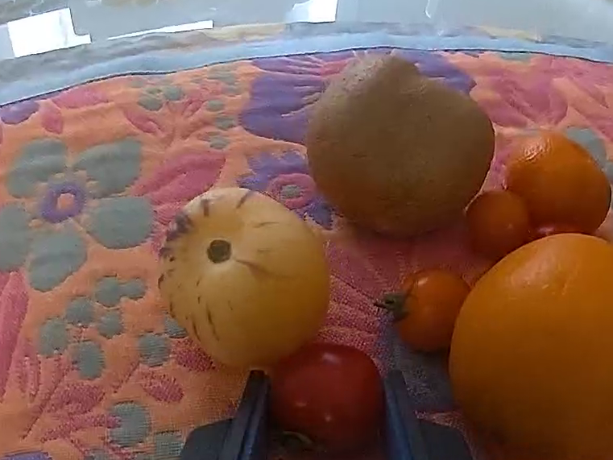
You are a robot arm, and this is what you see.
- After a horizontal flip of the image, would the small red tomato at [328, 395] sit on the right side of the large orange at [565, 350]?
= yes
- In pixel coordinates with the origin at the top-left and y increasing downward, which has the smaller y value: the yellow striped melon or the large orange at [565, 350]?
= the yellow striped melon
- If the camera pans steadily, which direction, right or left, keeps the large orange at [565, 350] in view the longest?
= right
